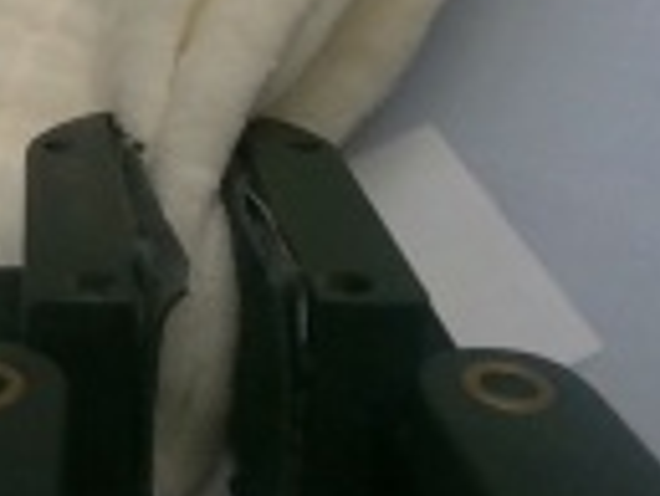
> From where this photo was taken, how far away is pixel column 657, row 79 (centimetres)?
12.7 centimeters
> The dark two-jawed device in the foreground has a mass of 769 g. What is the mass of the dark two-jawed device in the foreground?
The mass of the device is 769 g.
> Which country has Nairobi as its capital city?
Kenya
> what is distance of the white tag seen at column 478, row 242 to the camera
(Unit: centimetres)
12.1 centimeters
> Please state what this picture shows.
The picture shows a dark gripper with soft, cream-coloured fabric between its jaws, and a flat white piece lying behind it on a pale bluish-grey surface.
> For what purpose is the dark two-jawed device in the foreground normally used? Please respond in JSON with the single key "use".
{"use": "grasping and holding objects"}
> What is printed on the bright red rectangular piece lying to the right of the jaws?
The rectangular piece is white rather than red, and no print is visible on it.
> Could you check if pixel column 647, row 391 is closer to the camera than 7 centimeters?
No
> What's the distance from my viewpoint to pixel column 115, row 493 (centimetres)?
7.9 centimeters
